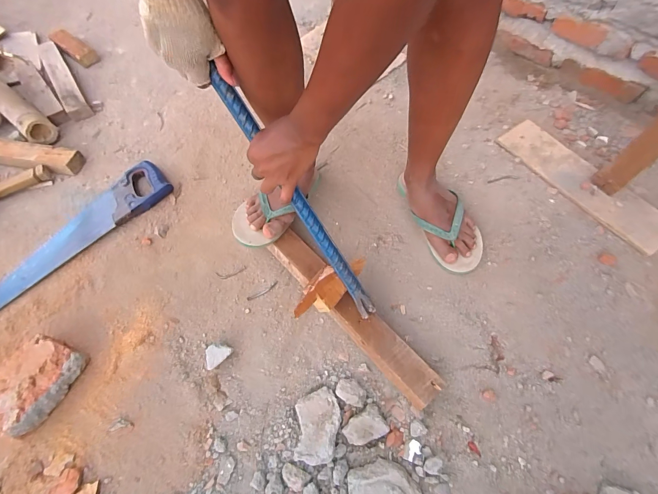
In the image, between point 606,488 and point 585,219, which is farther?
point 585,219

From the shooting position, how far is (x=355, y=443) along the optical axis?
52.3 cm

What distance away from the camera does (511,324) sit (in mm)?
619

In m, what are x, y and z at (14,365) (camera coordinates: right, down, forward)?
(-0.561, 0.211, 0.593)

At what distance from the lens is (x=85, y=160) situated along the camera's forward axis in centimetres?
88.4

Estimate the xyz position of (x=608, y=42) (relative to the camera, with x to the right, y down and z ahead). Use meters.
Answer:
(0.686, -0.502, 0.815)

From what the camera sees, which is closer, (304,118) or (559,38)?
(304,118)

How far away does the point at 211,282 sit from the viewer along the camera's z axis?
704 mm

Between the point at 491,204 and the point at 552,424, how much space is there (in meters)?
0.444

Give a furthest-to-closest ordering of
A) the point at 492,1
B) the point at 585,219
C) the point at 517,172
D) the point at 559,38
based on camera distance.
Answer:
the point at 559,38
the point at 517,172
the point at 585,219
the point at 492,1

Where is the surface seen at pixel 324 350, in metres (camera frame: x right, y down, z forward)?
(-0.009, 0.192, 0.619)

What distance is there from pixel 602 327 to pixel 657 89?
64.8 centimetres

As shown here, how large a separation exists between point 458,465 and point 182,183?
82.0cm

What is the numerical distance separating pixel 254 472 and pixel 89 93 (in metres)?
1.118

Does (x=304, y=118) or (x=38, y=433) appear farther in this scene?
(x=38, y=433)

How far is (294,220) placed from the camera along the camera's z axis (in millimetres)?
706

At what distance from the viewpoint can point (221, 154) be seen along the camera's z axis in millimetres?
881

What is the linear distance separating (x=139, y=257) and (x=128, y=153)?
0.339 metres

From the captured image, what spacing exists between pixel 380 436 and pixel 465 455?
0.134 metres

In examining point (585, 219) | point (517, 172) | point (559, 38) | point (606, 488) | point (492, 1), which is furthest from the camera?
point (559, 38)

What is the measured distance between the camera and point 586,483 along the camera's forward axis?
19.21 inches

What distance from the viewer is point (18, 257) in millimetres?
749

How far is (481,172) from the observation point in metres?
0.806
